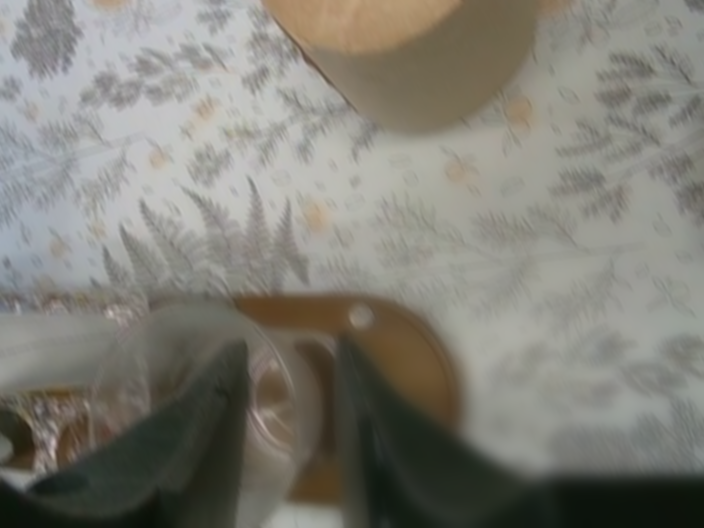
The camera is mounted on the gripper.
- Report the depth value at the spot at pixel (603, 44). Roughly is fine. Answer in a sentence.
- The camera is 13 inches from the spot at pixel (603, 44).
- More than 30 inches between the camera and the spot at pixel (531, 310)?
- no
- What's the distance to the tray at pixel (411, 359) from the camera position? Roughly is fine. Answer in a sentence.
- I'd say 13 inches.
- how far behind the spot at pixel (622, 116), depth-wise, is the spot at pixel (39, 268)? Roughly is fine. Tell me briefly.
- Roughly 4 inches.
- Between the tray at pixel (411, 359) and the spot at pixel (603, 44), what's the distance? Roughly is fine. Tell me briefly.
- Best guess: 7 inches.
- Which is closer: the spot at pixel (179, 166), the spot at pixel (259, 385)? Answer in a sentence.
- It's the spot at pixel (259, 385).
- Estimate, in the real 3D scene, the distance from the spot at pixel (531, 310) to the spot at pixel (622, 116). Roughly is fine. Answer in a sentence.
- I'd say 4 inches.
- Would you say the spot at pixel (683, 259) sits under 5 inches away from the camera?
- no
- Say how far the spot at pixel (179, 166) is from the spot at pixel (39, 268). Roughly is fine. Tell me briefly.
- Somewhere around 5 inches.
